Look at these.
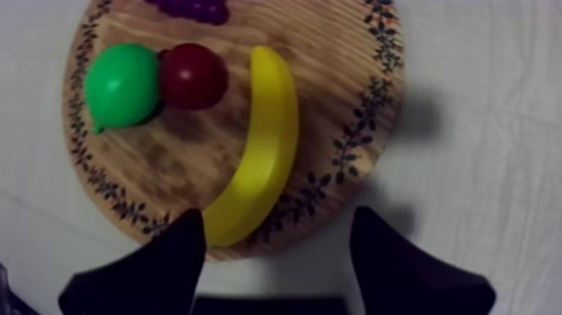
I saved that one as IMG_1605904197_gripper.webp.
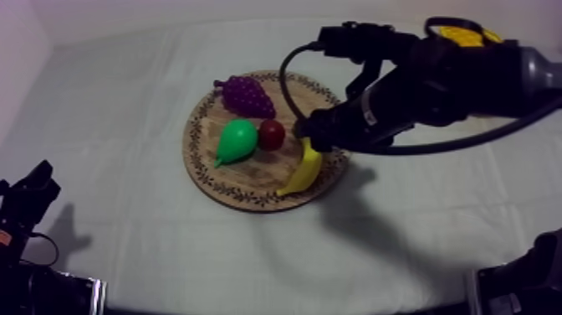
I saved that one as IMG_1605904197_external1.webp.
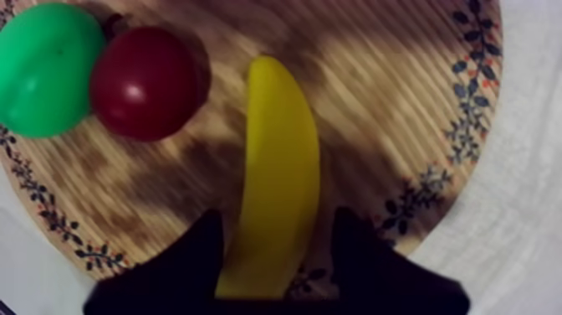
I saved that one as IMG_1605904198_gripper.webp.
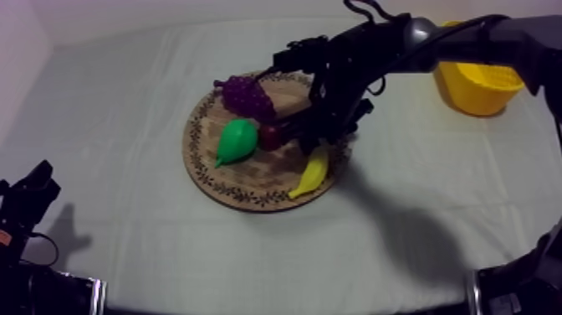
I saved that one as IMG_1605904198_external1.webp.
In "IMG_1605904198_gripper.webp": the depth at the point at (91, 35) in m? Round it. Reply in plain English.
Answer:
The point at (91, 35) sits about 0.11 meters away.
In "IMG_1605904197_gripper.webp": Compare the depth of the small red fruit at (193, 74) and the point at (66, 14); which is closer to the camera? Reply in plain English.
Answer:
The nearer one is the small red fruit at (193, 74).
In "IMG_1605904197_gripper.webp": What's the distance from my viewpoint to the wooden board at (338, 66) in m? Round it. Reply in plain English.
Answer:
0.22 meters from the camera.
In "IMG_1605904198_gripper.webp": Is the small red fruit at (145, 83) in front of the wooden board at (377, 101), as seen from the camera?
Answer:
yes
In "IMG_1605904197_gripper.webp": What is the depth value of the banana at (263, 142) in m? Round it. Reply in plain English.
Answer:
About 0.19 meters from the camera.
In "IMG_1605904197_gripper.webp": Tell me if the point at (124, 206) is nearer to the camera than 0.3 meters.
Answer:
yes
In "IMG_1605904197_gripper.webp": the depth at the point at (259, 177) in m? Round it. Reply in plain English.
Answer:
0.19 meters or so.
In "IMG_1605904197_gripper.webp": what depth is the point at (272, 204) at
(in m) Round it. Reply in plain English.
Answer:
The camera is 0.20 meters from the point at (272, 204).
